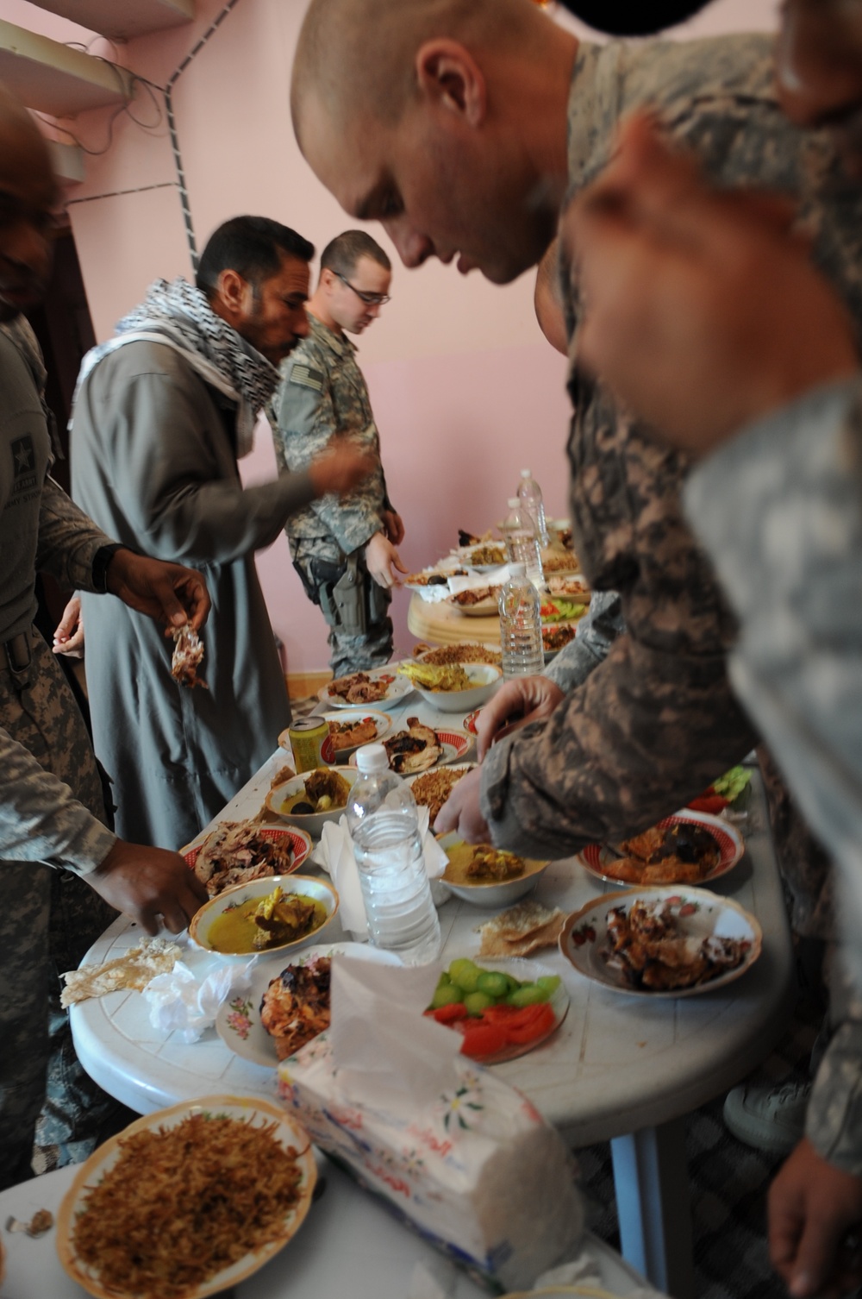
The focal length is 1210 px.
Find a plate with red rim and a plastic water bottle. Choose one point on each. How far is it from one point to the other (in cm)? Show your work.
Plate with red rim: pixel (692, 920), depth: about 124.8 cm
Plastic water bottle: pixel (391, 862), depth: about 132.2 cm
Difference across the image: about 31.7 cm
Depth difference = 132.2 - 124.8 = 7.4 cm
Distance = sqrt(difference across the image^2 + depth difference^2) = sqrt(31.7^2 + 7.4^2) = 32.6 cm
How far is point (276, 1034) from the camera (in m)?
1.158
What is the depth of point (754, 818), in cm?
146.8
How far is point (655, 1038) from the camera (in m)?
1.111
